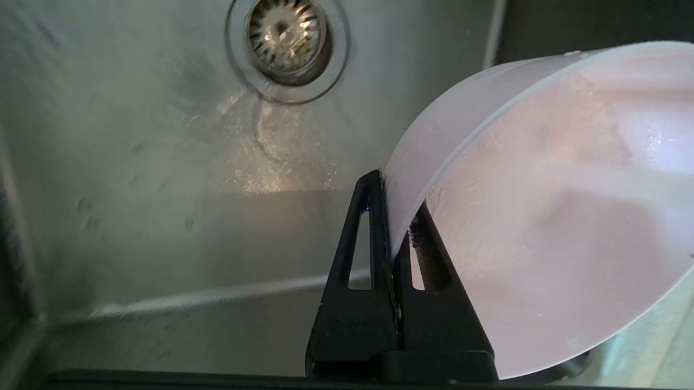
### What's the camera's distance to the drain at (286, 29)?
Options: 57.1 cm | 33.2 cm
33.2 cm

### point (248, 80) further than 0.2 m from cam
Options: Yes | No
Yes

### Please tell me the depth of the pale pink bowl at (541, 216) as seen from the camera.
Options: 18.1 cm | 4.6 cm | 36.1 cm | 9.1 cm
18.1 cm

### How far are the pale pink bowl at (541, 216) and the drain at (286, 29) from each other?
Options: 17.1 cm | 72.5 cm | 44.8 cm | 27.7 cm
27.7 cm

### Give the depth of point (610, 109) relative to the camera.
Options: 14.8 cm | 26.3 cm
14.8 cm

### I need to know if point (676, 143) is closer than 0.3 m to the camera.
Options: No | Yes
Yes

